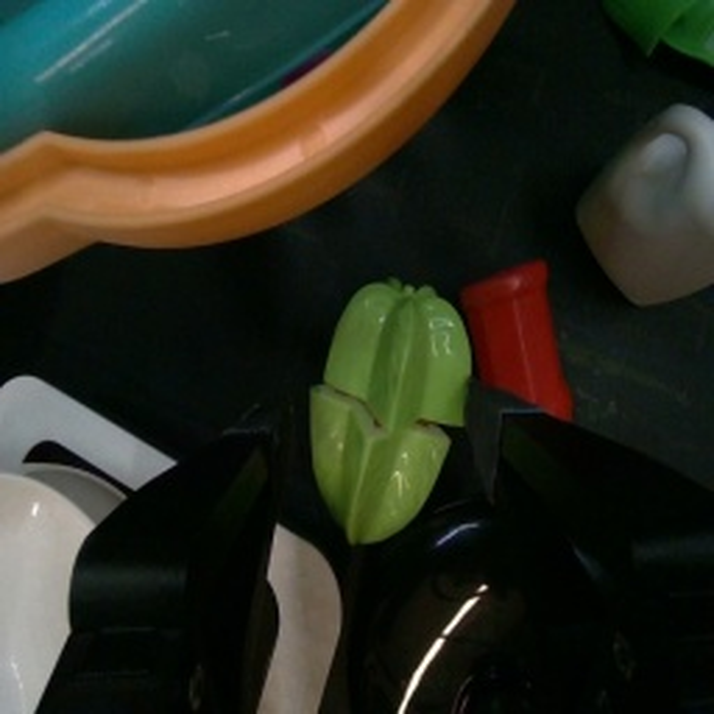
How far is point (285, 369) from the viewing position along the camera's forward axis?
7.06 inches

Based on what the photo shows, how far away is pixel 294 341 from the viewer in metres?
0.18

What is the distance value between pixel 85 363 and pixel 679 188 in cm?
22.6

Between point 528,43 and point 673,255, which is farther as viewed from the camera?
point 528,43

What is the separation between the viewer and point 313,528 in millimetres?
174

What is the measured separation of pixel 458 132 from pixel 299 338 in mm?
88

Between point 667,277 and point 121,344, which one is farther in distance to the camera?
point 121,344

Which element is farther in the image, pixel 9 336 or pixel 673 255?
pixel 9 336

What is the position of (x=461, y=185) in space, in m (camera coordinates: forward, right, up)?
(0.170, 0.040, 0.049)

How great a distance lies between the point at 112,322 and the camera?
0.19m

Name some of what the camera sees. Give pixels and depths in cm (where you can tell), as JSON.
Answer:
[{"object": "starfruit", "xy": [386, 411]}, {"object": "white bottle", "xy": [665, 204], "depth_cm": 11.9}]

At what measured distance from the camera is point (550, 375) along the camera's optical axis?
0.14 metres

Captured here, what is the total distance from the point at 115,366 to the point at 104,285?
28 millimetres

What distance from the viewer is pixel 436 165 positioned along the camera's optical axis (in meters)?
0.17

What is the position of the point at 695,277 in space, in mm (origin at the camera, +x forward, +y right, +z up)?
(128, 100, 17)

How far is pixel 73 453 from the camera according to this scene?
16.8 cm

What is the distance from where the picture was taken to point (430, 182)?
0.17 m

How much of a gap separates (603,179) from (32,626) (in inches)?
9.16
